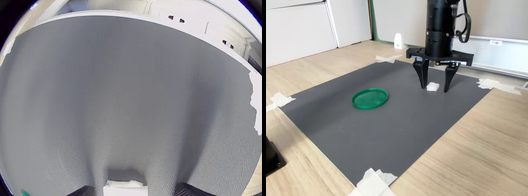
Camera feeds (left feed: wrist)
depth reading for the point at column 101, row 118 = 8 centimetres
the point at column 202, row 61 camera distance = 8 centimetres
the point at column 98, row 103 distance to camera = 8 centimetres
camera range to the point at column 72, row 31 = 9 centimetres
line length the point at column 163, row 75 to the point at column 98, row 103 = 4 centimetres
the point at column 169, row 24 to the point at column 72, row 31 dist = 7 centimetres
